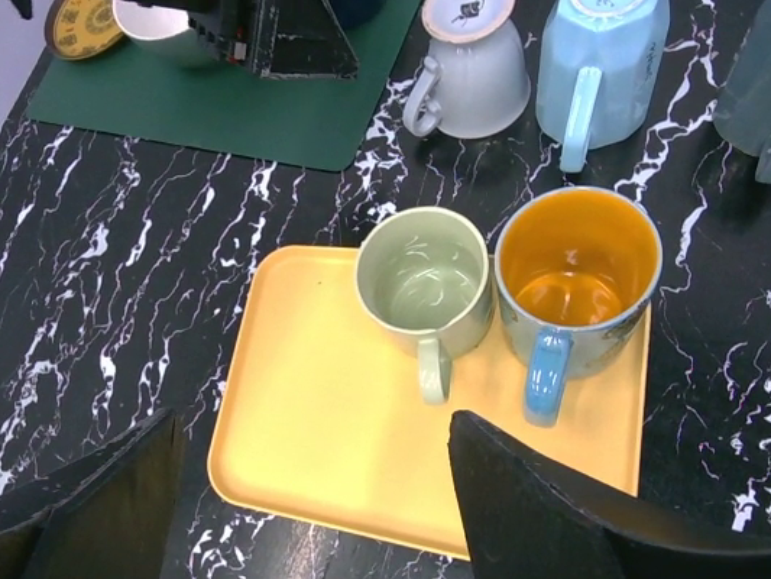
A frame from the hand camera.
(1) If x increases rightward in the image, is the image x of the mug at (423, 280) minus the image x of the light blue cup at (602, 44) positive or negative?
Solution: negative
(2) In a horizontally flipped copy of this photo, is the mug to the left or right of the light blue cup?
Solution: right
